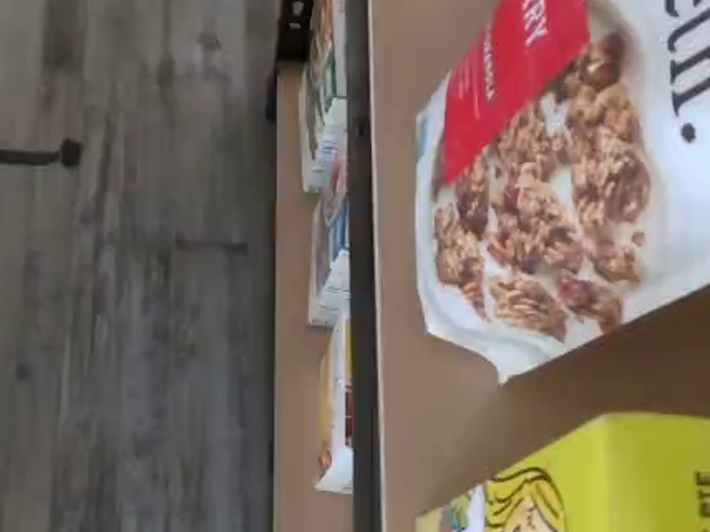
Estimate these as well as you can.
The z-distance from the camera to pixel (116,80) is one hundred twenty-three centimetres.
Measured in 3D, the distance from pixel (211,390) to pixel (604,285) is eighty-four centimetres.
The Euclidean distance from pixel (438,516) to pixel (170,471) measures seventy-seven centimetres.
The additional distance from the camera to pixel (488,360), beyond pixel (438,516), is five centimetres.
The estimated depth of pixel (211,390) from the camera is one hundred nine centimetres.
